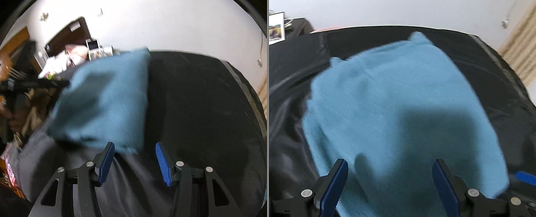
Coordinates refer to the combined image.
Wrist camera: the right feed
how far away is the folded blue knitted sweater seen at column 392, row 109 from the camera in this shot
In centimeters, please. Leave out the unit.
17.0
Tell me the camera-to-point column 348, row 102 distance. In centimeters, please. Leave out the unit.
16.5
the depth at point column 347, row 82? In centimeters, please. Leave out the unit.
17.7
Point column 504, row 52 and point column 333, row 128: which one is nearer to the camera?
point column 333, row 128
